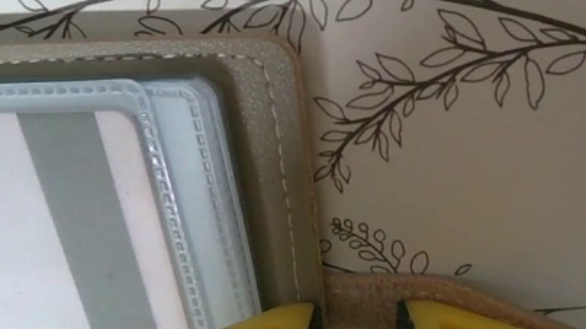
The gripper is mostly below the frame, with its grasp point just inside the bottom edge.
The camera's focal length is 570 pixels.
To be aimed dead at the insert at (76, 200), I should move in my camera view up.
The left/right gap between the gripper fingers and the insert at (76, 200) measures 5 cm to the left.
